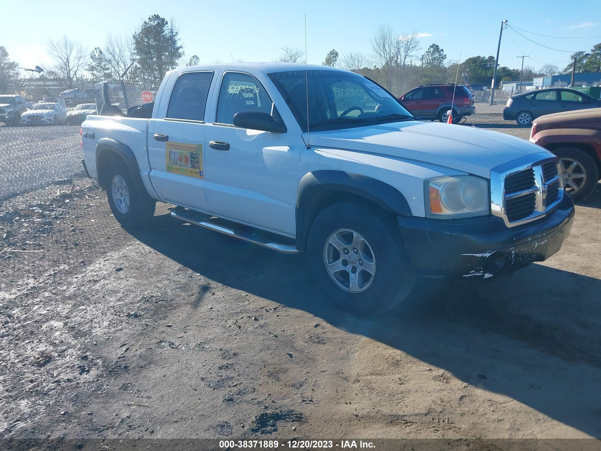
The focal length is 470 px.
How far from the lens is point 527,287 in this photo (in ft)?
13.9

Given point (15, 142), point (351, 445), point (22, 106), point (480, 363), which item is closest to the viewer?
point (351, 445)

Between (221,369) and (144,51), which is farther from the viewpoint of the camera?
(144,51)

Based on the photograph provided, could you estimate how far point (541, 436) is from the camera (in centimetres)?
242

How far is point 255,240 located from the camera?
4.38m

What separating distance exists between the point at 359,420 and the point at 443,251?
1193 mm

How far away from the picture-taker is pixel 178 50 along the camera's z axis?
3378cm

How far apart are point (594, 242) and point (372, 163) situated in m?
3.43

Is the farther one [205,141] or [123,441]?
[205,141]

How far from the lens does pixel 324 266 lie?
3.86 metres

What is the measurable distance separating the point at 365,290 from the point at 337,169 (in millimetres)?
941

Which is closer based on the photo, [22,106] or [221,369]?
[221,369]

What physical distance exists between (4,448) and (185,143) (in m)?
3.20

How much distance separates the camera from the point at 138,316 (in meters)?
3.95

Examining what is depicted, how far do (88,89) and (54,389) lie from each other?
15523 millimetres

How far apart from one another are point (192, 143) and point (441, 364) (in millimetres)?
3214

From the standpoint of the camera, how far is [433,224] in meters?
3.12

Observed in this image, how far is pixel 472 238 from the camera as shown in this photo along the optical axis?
3.03m

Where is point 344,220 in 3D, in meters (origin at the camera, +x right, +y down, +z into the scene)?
(0.33, -0.04, 3.56)

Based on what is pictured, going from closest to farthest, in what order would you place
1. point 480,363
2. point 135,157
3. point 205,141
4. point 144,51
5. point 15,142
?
1. point 480,363
2. point 205,141
3. point 135,157
4. point 15,142
5. point 144,51

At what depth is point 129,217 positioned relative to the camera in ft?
20.3

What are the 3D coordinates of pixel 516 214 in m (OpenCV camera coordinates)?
(1.50, -0.07, 3.29)

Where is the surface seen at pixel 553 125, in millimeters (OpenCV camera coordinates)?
(3619, -1423, 6766)
